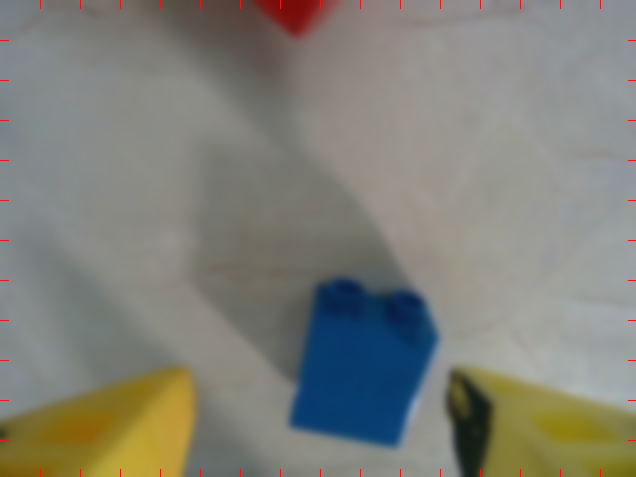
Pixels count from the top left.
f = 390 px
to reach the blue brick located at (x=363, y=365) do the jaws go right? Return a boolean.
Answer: true
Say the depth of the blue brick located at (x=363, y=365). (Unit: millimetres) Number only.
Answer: 100
